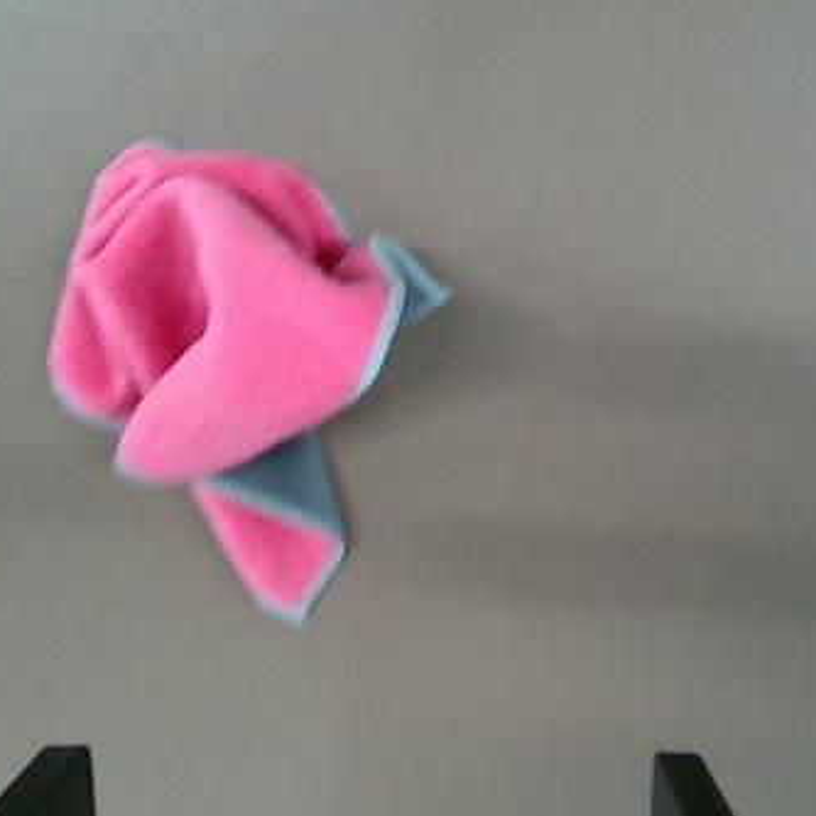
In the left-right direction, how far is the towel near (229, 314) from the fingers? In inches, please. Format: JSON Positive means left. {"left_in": 2.3}
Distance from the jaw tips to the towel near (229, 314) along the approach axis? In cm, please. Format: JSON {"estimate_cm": 15.6}
